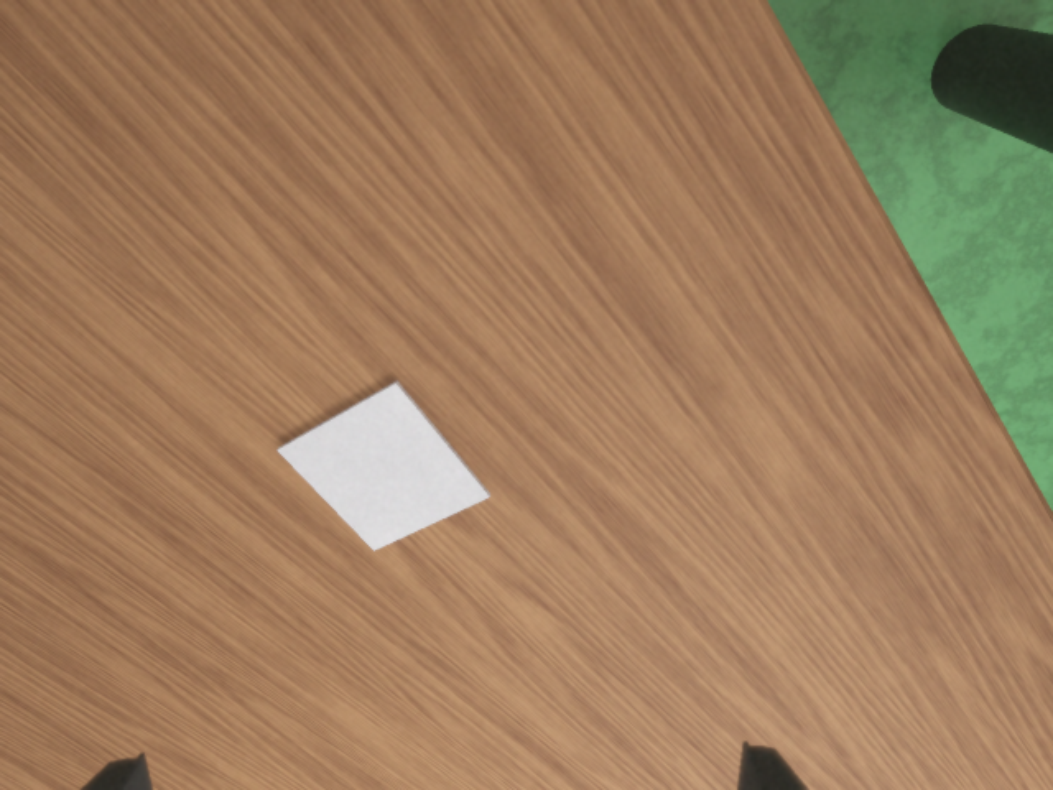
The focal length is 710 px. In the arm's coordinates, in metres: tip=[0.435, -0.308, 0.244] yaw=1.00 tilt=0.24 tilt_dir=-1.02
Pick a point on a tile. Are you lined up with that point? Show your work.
Tile: at (384, 468)
Going straight down, the gripper lands at: (532, 314)
Gap right in the image ≈ -0.056 m
Gap up in the image ≈ -0.066 m
Image right, in the arm's axes = (cos(yaw), sin(yaw)) = (cos(1.00), sin(1.00)) = (0.540, 0.841)
Image up, in the arm's axes = (-sin(yaw), cos(yaw)) = (-0.841, 0.540)
Move = gap right * image right + gap up * image up = -0.056 * (0.540, 0.841) + (-0.066) * (-0.841, 0.540) = (0.025, -0.083) m
Target = tip + move = (0.435, -0.308) + (0.025, -0.083) = (0.460, -0.391) m
Distance to move = sqrt(0.025^2 + (-0.083)^2) = 0.087 m
Lined up (within 0.02 m)? 0.087 >= 0.02, so no
